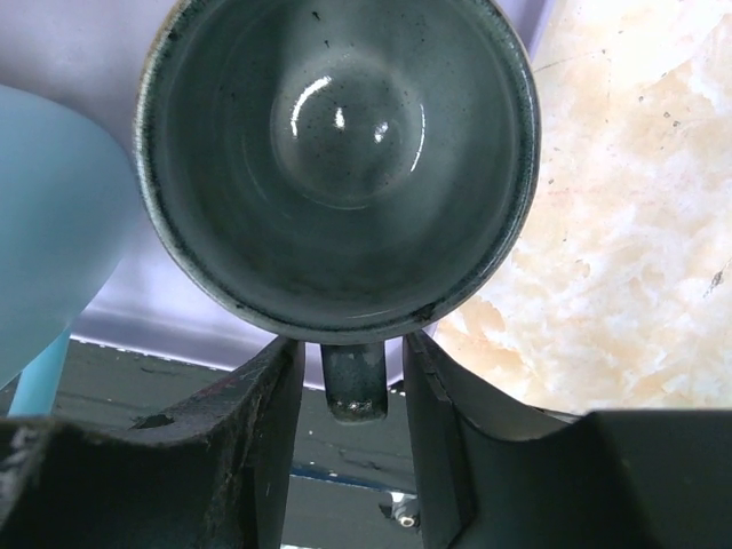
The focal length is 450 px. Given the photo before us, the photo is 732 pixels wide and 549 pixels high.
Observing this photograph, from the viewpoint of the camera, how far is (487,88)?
0.103 m

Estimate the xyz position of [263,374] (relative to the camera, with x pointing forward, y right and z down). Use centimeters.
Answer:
(10.1, -2.3, 2.2)

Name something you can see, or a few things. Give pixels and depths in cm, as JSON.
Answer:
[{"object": "grey-green cup", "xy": [337, 160], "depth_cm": 13.3}, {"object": "tray", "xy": [69, 47], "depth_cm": 15.6}]

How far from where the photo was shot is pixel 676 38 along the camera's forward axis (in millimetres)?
159

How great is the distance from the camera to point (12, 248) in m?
0.094

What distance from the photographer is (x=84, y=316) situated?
194mm

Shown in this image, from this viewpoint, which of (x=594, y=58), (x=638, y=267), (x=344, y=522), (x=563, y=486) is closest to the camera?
(x=563, y=486)

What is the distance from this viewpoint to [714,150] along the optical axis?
0.574 ft

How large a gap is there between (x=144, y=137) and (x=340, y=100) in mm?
59

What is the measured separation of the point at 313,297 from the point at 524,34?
0.120 metres

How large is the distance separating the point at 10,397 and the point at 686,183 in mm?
317

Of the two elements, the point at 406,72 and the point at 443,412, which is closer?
the point at 443,412

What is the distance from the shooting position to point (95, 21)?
0.502 ft

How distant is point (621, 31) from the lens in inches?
6.23

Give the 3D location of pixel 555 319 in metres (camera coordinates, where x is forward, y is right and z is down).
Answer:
(0.204, 0.087, 0.019)

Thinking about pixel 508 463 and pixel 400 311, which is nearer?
pixel 508 463

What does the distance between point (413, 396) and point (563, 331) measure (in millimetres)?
116

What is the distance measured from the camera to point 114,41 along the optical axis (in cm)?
15.5
